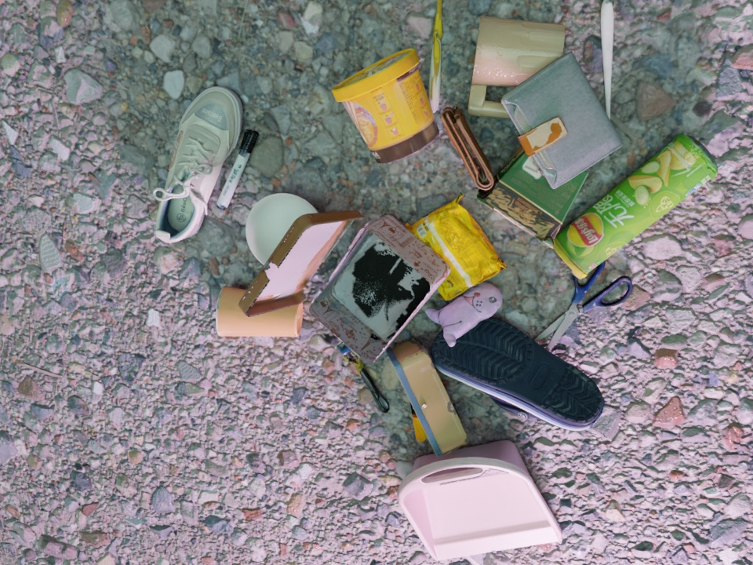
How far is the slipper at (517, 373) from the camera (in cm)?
104.8
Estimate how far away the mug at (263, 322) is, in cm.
110.6
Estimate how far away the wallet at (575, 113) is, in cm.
85.8
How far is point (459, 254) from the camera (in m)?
1.002
